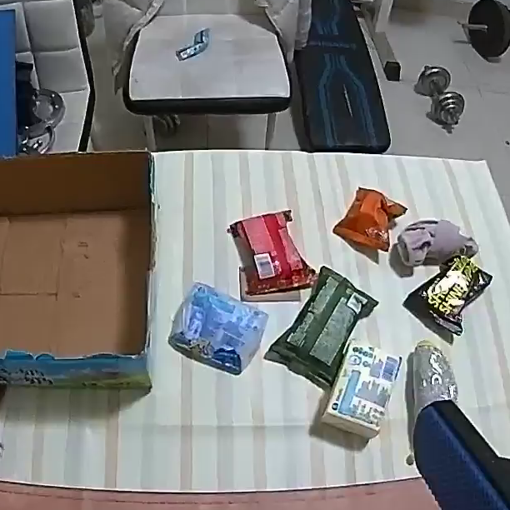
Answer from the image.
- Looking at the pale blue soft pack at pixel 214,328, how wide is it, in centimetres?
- 10.4 centimetres
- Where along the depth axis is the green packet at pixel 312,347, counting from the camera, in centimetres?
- 57.1 centimetres
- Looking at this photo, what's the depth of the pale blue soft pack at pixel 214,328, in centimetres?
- 58.1 centimetres
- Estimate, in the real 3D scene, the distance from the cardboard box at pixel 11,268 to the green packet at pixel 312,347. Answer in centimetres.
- 39.6 centimetres
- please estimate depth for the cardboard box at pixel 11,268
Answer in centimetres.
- 64.8 centimetres
